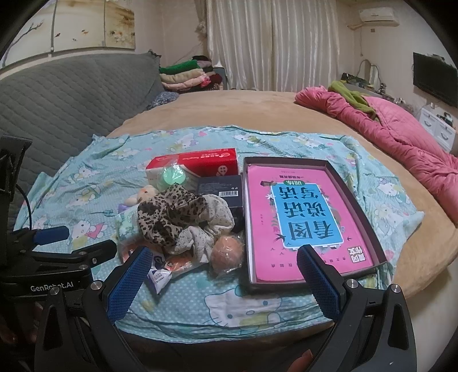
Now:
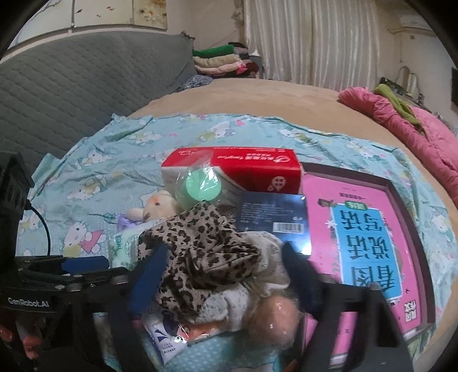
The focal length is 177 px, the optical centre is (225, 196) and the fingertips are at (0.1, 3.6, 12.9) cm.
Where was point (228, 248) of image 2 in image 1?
[187, 198]
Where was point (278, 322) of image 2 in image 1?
[225, 246]
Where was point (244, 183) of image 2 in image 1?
[199, 173]
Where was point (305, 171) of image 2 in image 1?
[249, 163]
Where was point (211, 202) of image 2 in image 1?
[179, 184]
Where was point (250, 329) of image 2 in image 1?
[211, 260]
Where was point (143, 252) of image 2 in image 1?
[141, 214]
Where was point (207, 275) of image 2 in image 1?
[178, 216]
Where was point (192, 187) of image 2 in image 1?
[167, 177]
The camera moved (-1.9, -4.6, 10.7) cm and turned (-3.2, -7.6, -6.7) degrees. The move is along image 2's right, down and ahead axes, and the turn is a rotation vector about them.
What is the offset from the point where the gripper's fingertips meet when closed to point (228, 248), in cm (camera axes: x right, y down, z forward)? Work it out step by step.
In image 1: (187, 198)
Lens distortion: small
With the camera's turn undone = (187, 198) rotated by (3.2, 7.6, 6.7) degrees = (212, 185)
Shift in y = 185 − 248 = -63 px
Pixels from centre = 185 − 196 = -11 px
Depth = (focal length × move down − pixels from centre × move ahead) ÷ shift = (177 × (-4.6) − (-11) × 10.7) ÷ (-63) = (-814.2 − (-117.7)) ÷ (-63) = -696.5 ÷ (-63) = 11.1 cm
Right of the camera = (x − centre x) × depth ÷ focal length = (228 − 225) × 11.1 ÷ 177 = 0.2 cm
Down from the camera = (y − centre y) × depth ÷ focal length = (248 − 196) × 11.1 ÷ 177 = 3.3 cm
From the fingertips = (right, down, depth) − fingertips = (0.2, 3.3, 11.1) − (0.1, 3.6, 12.9) = (0.1, -0.3, -1.8) cm
Would closing now pinch that exact spot? yes
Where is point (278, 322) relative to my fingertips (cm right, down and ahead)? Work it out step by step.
In image 1: (225, 246)
Lens distortion: too large to triangulate
Estimated depth ≈ 11.1 cm
Right of the camera ≈ 4.2 cm
Down from the camera ≈ 10.1 cm
From the fingertips = (right, down, depth) − fingertips = (4.2, 10.1, 11.1) − (0.1, 3.6, 12.9) = (4.1, 6.5, -1.8) cm
Would closing now pinch that exact spot? no
